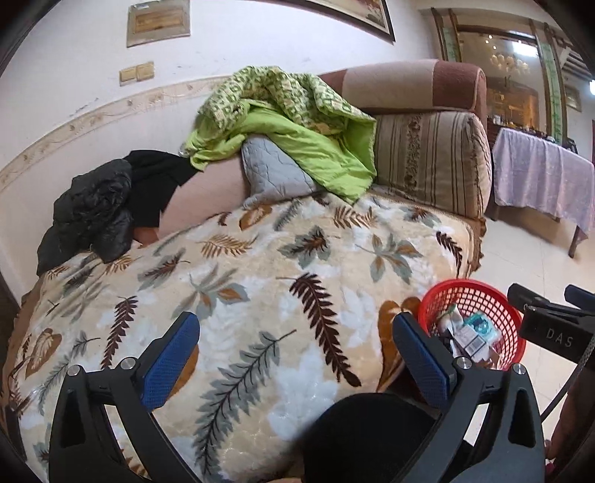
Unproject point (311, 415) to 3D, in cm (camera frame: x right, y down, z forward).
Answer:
(1.7, 19.5, 21.4)

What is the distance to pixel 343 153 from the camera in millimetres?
872

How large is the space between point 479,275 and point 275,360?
115.2cm

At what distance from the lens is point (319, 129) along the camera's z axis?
0.820 m

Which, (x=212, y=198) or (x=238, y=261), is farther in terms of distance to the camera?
(x=212, y=198)

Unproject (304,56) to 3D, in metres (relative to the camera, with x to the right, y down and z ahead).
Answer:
(0.051, -1.184, 1.051)

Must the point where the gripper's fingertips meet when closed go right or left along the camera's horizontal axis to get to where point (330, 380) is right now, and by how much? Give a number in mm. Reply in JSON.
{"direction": "right", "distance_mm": 43}

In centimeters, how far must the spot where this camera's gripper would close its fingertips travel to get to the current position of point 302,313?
22.2

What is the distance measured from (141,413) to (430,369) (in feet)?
0.327

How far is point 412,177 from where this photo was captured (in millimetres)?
686

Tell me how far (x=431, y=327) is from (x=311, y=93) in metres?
0.939

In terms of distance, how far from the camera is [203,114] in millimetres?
794

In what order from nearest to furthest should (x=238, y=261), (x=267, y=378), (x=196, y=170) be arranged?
(x=267, y=378) < (x=238, y=261) < (x=196, y=170)

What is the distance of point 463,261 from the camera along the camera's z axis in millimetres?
462

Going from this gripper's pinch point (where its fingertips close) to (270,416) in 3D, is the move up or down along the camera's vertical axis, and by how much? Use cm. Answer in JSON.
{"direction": "down", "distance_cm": 16.0}

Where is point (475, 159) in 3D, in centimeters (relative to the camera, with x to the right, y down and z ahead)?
(51.2, -25.3, 46.9)

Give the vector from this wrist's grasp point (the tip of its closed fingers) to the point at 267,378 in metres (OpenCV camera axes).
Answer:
(-0.036, 0.128, 0.120)

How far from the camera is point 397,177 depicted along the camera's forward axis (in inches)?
29.41

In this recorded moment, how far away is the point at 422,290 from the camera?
1.179ft

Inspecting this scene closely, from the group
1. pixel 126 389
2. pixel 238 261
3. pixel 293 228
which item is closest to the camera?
pixel 126 389

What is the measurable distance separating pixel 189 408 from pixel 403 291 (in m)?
0.371

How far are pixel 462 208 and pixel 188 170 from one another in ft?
3.079

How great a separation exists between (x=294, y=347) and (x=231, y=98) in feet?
2.902

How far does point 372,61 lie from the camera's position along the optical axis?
4.444 ft

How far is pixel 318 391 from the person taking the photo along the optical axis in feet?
0.780

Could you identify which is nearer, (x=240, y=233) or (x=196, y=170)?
(x=240, y=233)

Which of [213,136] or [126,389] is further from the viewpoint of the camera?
[213,136]
